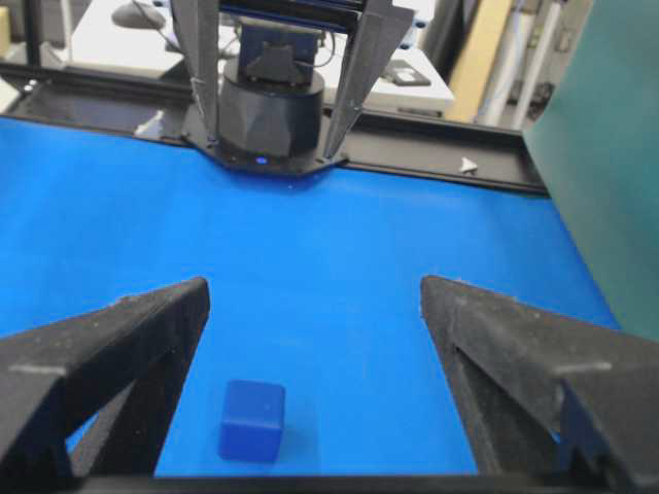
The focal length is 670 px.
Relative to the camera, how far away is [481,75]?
2.069 metres

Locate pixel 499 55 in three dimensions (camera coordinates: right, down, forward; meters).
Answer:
(0.540, -0.622, 2.076)

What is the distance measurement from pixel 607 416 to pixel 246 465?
0.387m

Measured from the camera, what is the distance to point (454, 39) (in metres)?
2.043

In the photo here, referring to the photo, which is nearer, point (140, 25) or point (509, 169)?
point (509, 169)

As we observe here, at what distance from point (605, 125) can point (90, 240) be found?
21.55 inches

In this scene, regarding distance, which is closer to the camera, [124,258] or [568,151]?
[124,258]

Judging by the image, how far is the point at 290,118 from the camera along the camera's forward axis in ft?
2.430

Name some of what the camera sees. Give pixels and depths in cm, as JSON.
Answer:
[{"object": "block", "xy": [252, 420], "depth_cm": 40.8}]

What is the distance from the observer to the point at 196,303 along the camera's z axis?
5.80 inches

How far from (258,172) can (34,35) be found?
0.365m

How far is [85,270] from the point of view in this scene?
558mm

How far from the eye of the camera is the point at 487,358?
0.377ft

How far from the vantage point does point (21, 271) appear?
538 mm

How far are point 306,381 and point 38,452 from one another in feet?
1.438

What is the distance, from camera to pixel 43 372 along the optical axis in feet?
0.293

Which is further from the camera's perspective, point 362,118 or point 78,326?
point 362,118

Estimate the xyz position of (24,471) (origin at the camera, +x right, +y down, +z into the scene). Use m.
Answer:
(-0.035, 0.025, 0.078)
